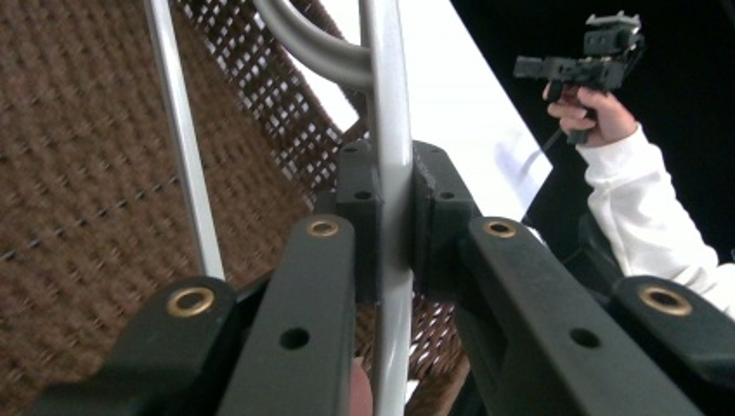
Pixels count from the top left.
Question: What distance is point <108, 165> from the camera at?
[1] 10.6 cm
[2] 23.3 cm
[3] 4.8 cm
[4] 2.2 cm
Answer: 2

Question: How much depth separates point <243, 210> from point <439, 122>?
[1] 76.1 cm
[2] 137.0 cm
[3] 23.5 cm
[4] 42.3 cm
Answer: 3

Question: Give the depth of point <330, 257> relative to the camera.
[1] 7.0 cm
[2] 3.9 cm
[3] 12.7 cm
[4] 22.9 cm
Answer: 1

Question: What's nearer the camera in this picture, point <143, 167> or point <427, 49>?
[1] point <427, 49>
[2] point <143, 167>
Answer: 2

Question: Checking: how far is point <441, 288> from my camera right now?
[1] 14.2 cm
[2] 22.4 cm
[3] 9.0 cm
Answer: 3

